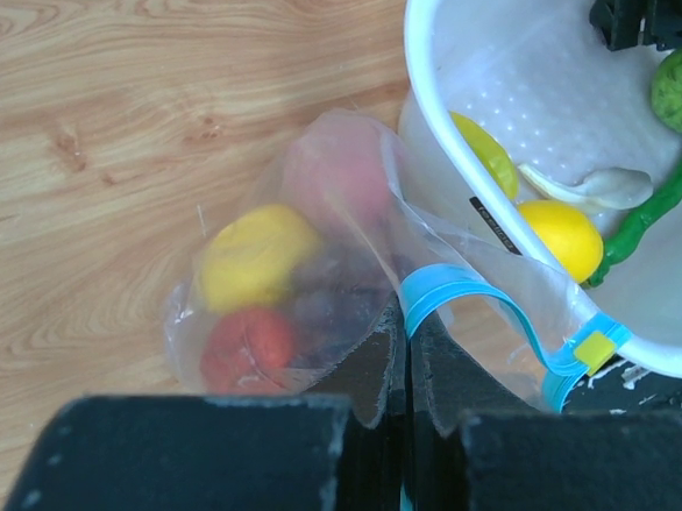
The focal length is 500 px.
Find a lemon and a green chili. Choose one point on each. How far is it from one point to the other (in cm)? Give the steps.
Lemon: pixel (560, 224), depth ~ 35.4 cm
Green chili: pixel (622, 243), depth ~ 40.5 cm
Difference in the image plane ~ 6.6 cm
Depth difference = 40.5 - 35.4 = 5.1 cm
Distance = sqrt(difference in the image plane**2 + depth difference**2) = sqrt(6.6**2 + 5.1**2) = 8.3 cm
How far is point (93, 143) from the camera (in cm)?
33.9
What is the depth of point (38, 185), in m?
0.327
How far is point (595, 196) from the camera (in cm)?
40.9
